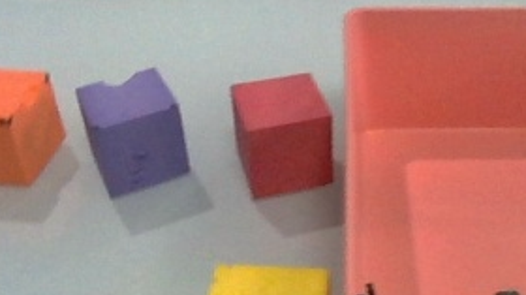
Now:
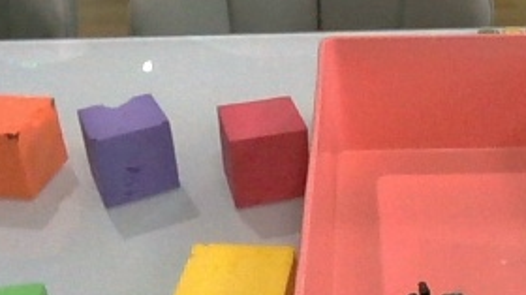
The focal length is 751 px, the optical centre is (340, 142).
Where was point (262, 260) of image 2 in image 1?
[293, 286]
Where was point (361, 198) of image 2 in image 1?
[389, 187]
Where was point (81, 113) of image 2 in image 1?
[80, 93]
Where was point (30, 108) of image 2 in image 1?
[23, 85]
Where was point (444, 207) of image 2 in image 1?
[479, 199]
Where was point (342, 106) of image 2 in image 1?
[367, 82]
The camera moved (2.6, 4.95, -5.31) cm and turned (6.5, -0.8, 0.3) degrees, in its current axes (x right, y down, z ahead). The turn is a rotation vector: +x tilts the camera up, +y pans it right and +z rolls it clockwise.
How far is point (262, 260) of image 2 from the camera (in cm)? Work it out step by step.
Same point in image 1: (293, 286)
Lens distortion: small
With the camera's turn undone = (293, 286) rotated by (-6.5, 0.8, -0.3) degrees = (303, 377)
Parallax in y = 377 - 260 = 117 px
Pixels from centre = 377 - 142 = 235 px
Depth = (focal length · move down - pixels from centre · move ahead) / parallax = (751 · 4.95 - 235 · (-5.31)) / 117 = (3717.45 - (-1247.85)) / 117 = 4965.3 / 117 = 42.4 cm
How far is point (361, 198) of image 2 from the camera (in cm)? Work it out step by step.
Same point in image 1: (389, 187)
Lens distortion: small
With the camera's turn undone = (389, 187) rotated by (-6.5, 0.8, -0.3) degrees = (401, 273)
Parallax in y = 273 - 198 = 75 px
Pixels from centre = 273 - 142 = 131 px
Depth = (focal length · move down - pixels from centre · move ahead) / parallax = (751 · 4.95 - 131 · (-5.31)) / 75 = (3717.45 - (-695.61)) / 75 = 4413.06 / 75 = 58.8 cm
